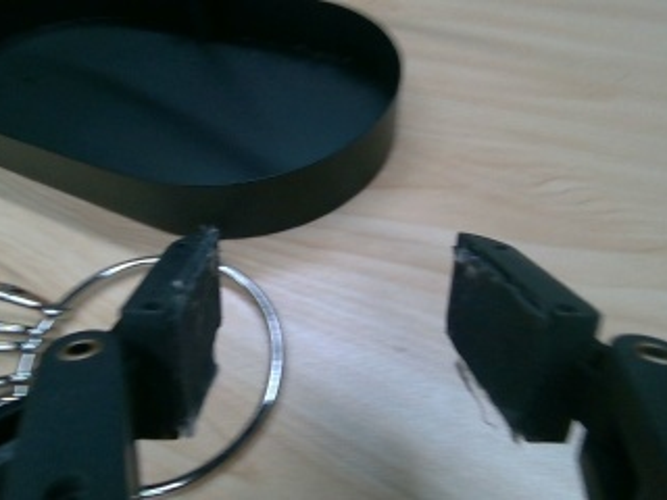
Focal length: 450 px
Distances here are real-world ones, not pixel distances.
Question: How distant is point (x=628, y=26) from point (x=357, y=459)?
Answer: Approximately 299 mm.

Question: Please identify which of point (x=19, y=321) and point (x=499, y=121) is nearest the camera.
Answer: Point (x=19, y=321) is the nearer one.

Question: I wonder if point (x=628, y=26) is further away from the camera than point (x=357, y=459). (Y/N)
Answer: Y.

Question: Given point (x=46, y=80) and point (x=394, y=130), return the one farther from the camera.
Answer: point (x=46, y=80)

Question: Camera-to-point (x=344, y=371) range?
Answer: Depth: 147 mm.

